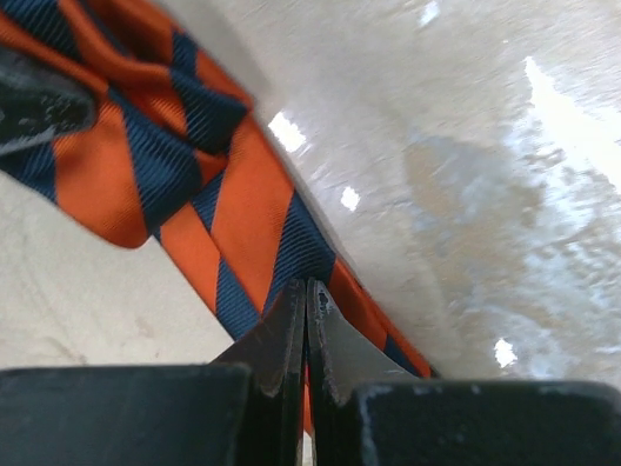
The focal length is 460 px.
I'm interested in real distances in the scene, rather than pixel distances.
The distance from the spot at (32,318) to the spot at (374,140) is 17 cm.
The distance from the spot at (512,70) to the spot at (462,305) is 7 cm.
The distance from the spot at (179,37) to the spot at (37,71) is 4 cm.
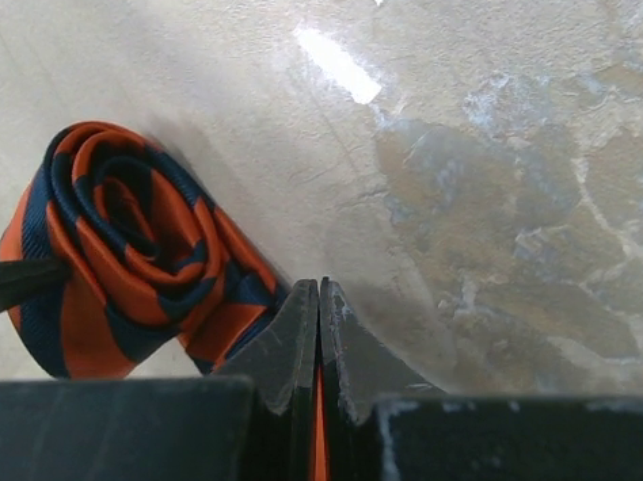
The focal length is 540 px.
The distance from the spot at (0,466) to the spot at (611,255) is 13 cm.
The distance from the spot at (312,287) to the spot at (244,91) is 6 cm.
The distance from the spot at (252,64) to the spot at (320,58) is 2 cm.
